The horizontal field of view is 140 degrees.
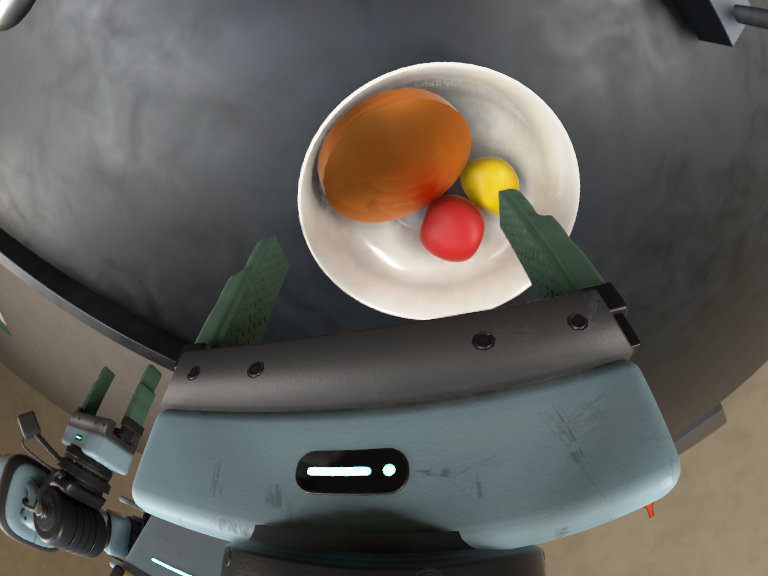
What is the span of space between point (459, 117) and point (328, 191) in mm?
80

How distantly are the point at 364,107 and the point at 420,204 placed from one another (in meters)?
0.080

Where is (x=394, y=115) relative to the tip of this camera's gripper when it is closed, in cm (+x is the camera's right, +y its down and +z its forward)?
(0.4, -5.1, -1.9)

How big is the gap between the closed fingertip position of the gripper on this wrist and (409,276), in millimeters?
93

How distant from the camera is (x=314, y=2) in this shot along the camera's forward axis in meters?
0.132

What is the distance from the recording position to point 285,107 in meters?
0.177

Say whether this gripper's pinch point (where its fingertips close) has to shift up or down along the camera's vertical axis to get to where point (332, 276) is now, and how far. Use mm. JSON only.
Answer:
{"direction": "down", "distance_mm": 21}

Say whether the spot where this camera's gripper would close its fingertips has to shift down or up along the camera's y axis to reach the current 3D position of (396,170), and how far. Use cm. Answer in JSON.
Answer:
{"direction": "up", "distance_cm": 3.2}

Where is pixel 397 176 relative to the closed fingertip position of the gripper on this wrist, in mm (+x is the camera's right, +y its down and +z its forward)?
(6, -30, 10)

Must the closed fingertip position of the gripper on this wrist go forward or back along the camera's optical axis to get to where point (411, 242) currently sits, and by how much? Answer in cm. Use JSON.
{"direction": "forward", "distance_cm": 8.3}

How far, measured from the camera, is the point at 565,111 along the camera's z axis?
171 mm

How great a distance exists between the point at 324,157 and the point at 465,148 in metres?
0.081

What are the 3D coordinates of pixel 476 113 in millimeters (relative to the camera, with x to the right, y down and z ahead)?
(56, -106, 166)

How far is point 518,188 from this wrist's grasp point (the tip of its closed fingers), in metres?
0.098

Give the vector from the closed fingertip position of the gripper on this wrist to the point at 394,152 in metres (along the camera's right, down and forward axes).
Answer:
(0.004, -0.037, -0.006)

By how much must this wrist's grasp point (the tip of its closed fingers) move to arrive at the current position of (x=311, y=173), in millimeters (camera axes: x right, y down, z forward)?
(-41, -34, 12)

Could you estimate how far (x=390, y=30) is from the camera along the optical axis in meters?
0.146

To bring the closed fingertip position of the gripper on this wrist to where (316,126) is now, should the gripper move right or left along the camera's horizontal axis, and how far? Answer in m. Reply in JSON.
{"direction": "left", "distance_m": 0.046}

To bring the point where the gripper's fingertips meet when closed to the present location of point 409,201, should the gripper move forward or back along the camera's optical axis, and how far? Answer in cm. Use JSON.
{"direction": "forward", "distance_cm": 3.3}

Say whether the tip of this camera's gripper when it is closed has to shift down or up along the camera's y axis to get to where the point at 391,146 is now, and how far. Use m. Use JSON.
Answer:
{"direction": "up", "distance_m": 0.039}
